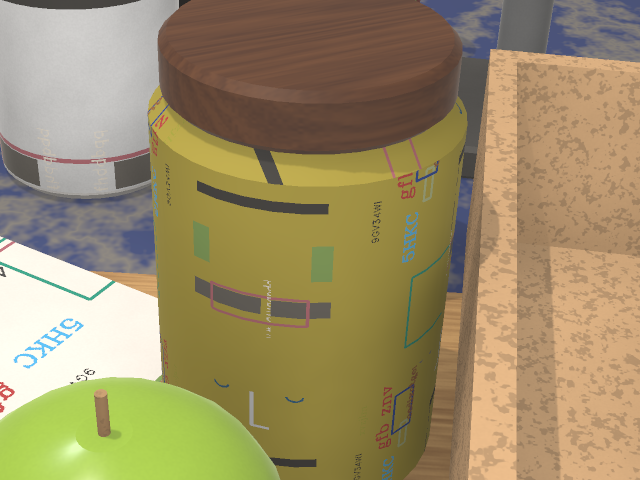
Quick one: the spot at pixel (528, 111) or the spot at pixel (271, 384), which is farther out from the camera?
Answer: spot at pixel (528, 111)
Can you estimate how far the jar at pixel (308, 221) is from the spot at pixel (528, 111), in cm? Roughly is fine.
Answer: 17
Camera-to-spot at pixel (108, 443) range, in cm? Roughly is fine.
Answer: 21
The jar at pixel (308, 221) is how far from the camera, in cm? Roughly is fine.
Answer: 24
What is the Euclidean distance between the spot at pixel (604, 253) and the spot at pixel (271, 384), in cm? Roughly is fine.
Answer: 19
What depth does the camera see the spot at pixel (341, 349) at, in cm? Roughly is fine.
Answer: 26
